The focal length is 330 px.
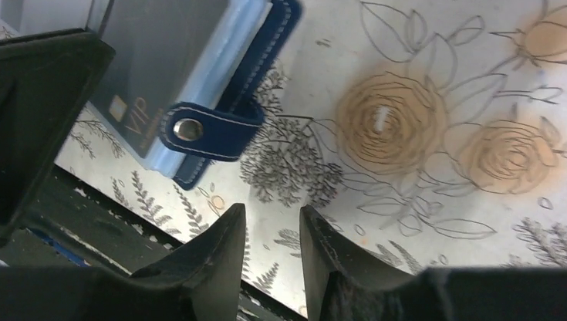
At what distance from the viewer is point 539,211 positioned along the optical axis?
0.116 metres

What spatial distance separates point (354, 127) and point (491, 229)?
0.063m

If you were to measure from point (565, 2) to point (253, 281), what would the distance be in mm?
166

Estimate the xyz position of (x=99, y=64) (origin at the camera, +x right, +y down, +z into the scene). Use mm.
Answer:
(-71, -37, 127)

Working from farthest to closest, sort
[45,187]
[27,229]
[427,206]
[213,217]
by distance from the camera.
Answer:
[27,229] > [45,187] > [213,217] > [427,206]

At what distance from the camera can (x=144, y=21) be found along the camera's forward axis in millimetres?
117

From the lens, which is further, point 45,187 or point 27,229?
point 27,229

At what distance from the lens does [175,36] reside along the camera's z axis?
111 mm

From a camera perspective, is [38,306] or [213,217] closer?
[38,306]

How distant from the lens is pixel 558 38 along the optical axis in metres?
0.102

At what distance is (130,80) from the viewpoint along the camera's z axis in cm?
12.4

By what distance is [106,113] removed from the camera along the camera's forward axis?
0.132 m

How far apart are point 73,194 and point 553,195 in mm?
253

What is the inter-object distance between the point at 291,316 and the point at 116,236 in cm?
12.4

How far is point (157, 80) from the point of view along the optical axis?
11.8 centimetres

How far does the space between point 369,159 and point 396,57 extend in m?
0.039

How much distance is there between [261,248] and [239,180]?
0.037m

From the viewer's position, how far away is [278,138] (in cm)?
14.7

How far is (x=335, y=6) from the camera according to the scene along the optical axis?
12.3cm

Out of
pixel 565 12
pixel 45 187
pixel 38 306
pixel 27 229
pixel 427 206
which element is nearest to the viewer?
pixel 38 306

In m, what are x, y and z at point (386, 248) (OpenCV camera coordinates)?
(0.044, 0.038, 0.142)

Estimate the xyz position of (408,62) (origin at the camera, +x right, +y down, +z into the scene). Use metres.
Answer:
(0.044, -0.034, 0.119)

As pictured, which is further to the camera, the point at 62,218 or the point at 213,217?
the point at 62,218
